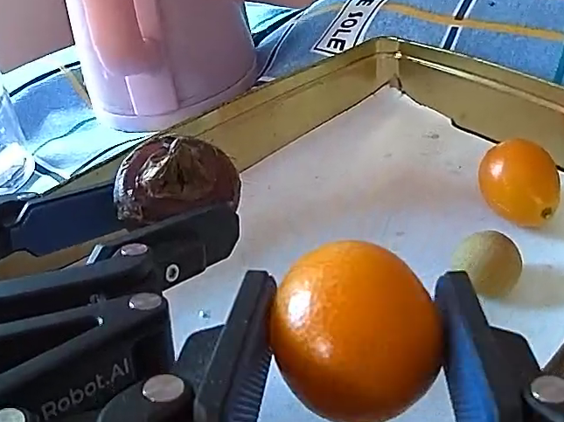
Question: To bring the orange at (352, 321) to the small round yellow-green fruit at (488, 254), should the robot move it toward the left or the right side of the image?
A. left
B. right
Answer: B. right

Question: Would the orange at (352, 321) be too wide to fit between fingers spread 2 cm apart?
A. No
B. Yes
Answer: B. Yes

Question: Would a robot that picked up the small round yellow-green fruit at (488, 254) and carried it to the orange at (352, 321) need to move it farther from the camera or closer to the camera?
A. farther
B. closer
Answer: B. closer

